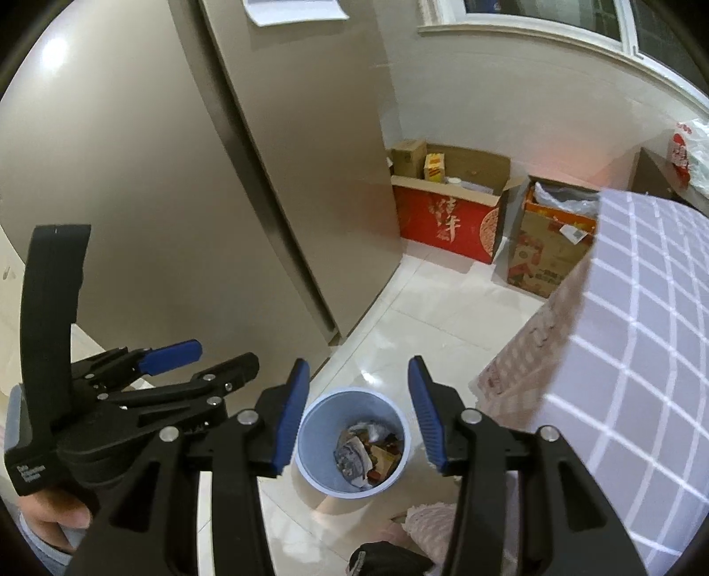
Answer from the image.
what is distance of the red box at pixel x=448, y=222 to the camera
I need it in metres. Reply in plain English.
As far as I can tell, the red box at pixel x=448, y=222 is 1.008 m from the camera.
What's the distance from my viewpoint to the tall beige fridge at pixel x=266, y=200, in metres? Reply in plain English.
The range from the camera to the tall beige fridge at pixel x=266, y=200 is 0.543 m.
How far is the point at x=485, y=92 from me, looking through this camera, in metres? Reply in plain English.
Relative to the camera, the point at x=485, y=92 sits at a depth of 0.691 m.
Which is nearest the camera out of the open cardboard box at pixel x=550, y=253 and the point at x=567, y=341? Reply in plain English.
In the depth comparison of the open cardboard box at pixel x=550, y=253 and the point at x=567, y=341, the closer one is the point at x=567, y=341.
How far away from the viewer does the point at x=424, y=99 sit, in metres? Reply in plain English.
The distance between the lens and the point at x=424, y=99 is 0.864 m.
